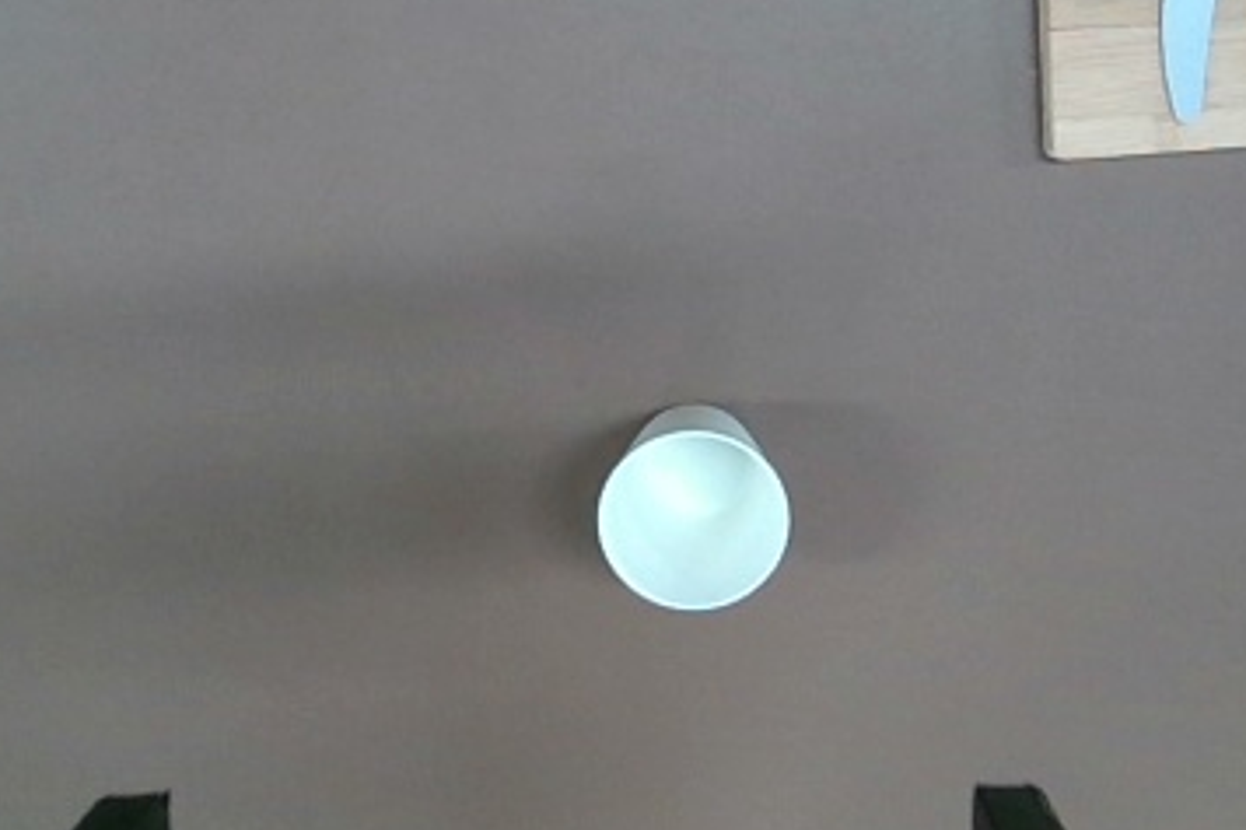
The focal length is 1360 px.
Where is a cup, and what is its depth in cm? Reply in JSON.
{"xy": [698, 520], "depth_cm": 55.1}
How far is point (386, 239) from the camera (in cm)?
60.8
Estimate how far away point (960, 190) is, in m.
0.598
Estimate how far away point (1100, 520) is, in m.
0.624
